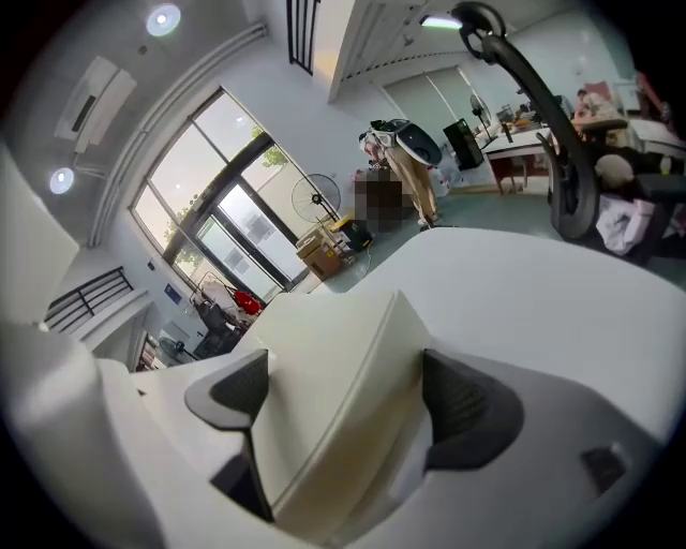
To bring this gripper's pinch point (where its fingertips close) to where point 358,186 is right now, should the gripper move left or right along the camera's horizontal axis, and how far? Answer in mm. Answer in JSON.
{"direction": "right", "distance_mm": 228}

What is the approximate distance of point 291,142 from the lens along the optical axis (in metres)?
2.269

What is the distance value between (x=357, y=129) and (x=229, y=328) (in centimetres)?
403.0

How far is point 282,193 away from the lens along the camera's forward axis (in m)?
2.777

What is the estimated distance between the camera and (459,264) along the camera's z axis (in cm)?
15.2

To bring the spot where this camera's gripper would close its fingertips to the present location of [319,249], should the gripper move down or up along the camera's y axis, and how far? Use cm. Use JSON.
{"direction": "up", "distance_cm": 35.9}

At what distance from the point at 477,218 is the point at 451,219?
30.0cm

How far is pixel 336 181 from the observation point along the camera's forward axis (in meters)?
2.619

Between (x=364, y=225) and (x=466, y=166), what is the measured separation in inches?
107.25

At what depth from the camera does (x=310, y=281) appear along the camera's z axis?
115.60 inches

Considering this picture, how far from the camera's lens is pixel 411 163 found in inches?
50.45

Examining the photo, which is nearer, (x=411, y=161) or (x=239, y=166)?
(x=411, y=161)

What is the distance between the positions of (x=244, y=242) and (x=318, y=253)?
65.64 inches

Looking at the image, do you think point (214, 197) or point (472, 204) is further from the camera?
point (214, 197)

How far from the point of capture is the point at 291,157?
237.9 cm

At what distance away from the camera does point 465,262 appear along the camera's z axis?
0.148m

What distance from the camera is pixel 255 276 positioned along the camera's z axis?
10.294 ft

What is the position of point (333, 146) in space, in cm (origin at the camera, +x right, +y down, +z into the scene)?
(-14.7, -214.8, 240.5)

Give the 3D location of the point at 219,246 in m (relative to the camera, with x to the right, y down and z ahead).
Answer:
(-2.496, -0.479, 2.790)

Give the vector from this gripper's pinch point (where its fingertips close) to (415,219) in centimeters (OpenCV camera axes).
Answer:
(102.0, -75.4, 196.7)

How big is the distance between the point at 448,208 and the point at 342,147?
6.654ft

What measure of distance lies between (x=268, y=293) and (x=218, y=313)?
1227 millimetres

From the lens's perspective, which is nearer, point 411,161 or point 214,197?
point 411,161

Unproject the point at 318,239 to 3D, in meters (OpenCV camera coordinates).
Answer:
(-0.365, -0.468, 2.463)

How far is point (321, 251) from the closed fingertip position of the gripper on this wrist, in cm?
233.5
